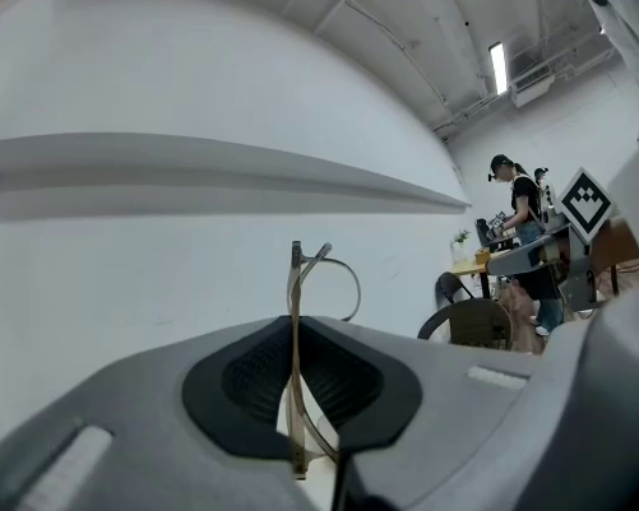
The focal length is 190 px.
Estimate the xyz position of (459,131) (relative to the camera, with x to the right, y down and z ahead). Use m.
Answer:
(3.428, -2.728, 3.492)

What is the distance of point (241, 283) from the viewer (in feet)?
1.808

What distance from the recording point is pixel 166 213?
1.412ft

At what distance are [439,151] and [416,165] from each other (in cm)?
205.9

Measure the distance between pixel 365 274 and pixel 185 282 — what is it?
2.462 feet

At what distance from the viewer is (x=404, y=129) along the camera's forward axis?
62.69 inches

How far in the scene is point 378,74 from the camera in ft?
5.731

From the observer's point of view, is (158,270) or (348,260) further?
(348,260)

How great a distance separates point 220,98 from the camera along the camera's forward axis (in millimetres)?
413

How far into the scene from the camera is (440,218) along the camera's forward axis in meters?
2.052

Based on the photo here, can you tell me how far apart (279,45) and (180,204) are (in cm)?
109.8

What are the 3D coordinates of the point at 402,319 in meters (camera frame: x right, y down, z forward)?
(0.477, 0.373, 1.084)

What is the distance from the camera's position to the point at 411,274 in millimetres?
1247

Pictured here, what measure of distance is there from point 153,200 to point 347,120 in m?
0.961

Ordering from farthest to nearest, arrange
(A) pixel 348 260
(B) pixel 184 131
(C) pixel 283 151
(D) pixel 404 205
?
(D) pixel 404 205 > (A) pixel 348 260 > (C) pixel 283 151 > (B) pixel 184 131

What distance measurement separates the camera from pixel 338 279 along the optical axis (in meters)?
0.810

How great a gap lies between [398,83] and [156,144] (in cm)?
304.8

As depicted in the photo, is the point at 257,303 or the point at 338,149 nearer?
the point at 257,303

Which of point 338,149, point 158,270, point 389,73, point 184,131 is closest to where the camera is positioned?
point 184,131

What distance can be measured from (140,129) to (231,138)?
237 millimetres

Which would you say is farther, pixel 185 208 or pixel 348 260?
pixel 348 260

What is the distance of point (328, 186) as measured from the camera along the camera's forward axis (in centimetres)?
88.1

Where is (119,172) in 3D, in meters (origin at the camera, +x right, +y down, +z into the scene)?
(-0.563, -0.213, 0.337)
